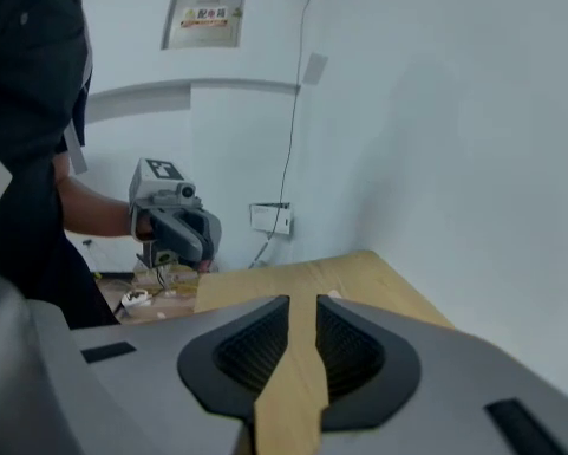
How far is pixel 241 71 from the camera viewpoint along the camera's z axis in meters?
0.79

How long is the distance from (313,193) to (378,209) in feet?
1.86

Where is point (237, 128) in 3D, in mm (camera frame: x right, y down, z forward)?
(-293, -599, 989)

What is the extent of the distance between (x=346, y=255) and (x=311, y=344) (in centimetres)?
37.4

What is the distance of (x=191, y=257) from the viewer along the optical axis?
7.74 inches

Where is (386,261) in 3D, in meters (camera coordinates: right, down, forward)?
(0.382, 0.136, 0.605)

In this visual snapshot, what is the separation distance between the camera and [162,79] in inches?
28.15

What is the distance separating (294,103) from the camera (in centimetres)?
96.3

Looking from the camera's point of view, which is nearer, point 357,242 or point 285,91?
point 357,242

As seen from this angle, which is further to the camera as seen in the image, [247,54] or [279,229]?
[279,229]

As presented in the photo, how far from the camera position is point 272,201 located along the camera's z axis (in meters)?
1.26

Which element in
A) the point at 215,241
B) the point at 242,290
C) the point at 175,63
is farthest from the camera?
the point at 175,63

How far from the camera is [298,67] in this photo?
2.699 feet

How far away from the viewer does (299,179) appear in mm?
1215

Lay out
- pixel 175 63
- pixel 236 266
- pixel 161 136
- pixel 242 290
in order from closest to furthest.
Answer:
pixel 242 290
pixel 175 63
pixel 161 136
pixel 236 266

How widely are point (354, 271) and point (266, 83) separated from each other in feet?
3.60

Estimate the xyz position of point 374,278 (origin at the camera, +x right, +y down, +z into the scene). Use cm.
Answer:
(29.4, 17.2, 53.5)

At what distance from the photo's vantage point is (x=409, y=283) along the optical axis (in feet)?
1.66

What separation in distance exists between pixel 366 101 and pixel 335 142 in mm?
276

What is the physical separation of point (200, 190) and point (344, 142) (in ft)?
3.11

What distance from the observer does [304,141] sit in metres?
1.09

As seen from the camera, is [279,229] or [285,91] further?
[279,229]

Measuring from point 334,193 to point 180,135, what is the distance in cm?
103.7
